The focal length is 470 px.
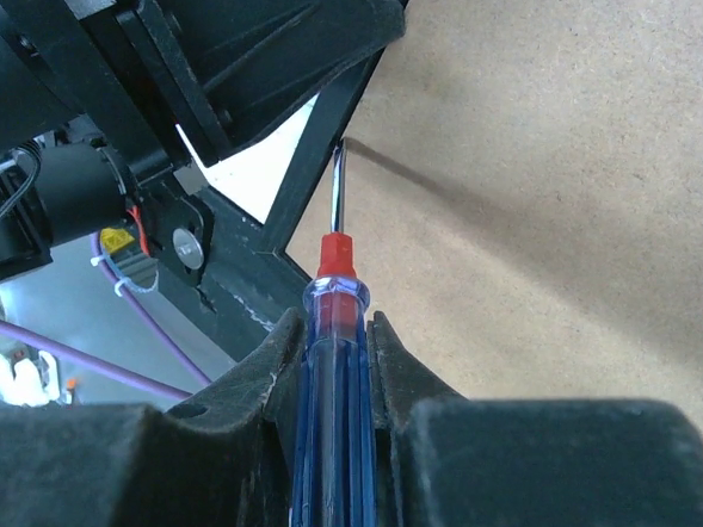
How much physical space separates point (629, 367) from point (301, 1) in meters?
0.168

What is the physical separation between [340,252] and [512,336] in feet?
0.291

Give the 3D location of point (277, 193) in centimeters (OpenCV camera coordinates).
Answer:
(-4.0, -3.8, 25.3)

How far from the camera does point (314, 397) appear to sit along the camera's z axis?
0.097 meters

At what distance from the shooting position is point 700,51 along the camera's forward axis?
12.2cm

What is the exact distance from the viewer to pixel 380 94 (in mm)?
184

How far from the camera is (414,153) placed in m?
0.185

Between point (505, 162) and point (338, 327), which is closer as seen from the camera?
point (338, 327)

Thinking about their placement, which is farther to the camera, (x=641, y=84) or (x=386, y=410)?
(x=641, y=84)

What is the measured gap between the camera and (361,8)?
0.485ft

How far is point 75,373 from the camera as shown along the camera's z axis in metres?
0.627

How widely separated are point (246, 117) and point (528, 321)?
5.14 inches

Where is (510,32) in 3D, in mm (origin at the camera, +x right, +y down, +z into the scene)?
(51, -74, 147)

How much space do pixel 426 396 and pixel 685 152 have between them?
0.113 meters

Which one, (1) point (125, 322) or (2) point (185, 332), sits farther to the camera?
(1) point (125, 322)

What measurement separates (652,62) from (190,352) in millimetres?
368

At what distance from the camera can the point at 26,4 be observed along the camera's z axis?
9.2 centimetres

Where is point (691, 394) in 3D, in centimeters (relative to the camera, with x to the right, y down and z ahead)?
(11.9, 4.6, 15.9)

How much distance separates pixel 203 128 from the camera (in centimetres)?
13.1

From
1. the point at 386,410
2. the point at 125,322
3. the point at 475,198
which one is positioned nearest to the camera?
the point at 386,410

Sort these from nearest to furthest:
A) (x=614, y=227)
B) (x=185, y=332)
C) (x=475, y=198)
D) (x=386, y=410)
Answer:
1. (x=386, y=410)
2. (x=614, y=227)
3. (x=475, y=198)
4. (x=185, y=332)

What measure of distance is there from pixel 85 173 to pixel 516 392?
290 mm

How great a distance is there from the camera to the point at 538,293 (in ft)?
0.585
